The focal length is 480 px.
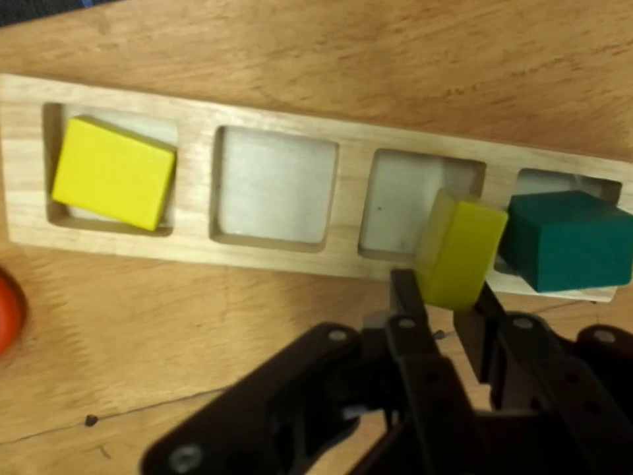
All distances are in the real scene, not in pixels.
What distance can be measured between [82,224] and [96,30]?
62mm

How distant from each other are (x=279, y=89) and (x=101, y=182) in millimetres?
64

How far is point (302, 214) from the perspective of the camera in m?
0.172

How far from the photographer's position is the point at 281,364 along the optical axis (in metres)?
0.109

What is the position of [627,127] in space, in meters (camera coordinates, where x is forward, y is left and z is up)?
(0.170, -0.113, 0.040)

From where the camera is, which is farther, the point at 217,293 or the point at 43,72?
the point at 217,293

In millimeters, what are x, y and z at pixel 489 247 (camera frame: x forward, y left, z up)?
(144, -53, -3)

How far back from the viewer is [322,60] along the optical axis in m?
0.159

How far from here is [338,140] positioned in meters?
0.158

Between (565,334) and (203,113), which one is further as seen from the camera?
(565,334)

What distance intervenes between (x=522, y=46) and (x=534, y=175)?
0.145ft

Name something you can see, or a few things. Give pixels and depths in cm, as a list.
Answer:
- teal block (585, 250): 14.4 cm
- yellow block (464, 253): 14.5 cm
- pale wooden tray (192, 247): 16.7 cm

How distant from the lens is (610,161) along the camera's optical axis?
0.526 ft

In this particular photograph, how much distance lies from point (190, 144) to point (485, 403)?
159 mm

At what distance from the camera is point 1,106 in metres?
0.154

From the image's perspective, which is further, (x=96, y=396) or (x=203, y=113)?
(x=96, y=396)

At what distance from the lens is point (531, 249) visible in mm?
149

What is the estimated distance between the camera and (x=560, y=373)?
0.096 m
